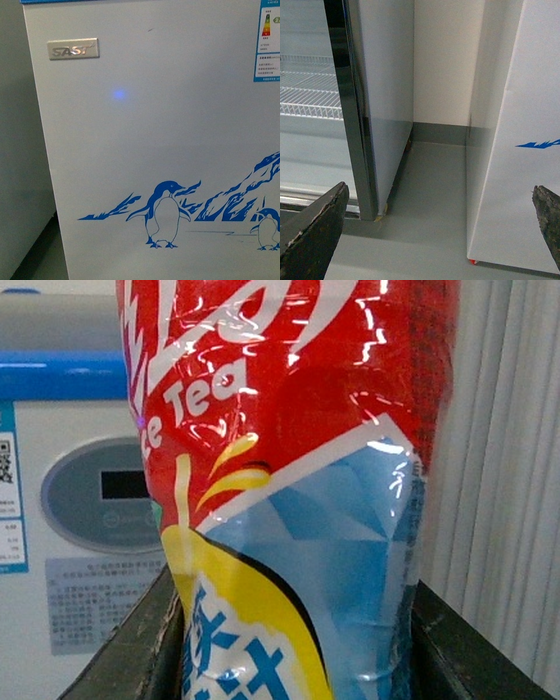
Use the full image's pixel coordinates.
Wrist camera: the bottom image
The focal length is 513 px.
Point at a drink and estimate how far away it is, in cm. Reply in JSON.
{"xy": [289, 463], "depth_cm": 6.6}
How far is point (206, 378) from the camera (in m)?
0.07
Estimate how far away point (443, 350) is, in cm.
7.3
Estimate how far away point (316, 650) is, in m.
0.07
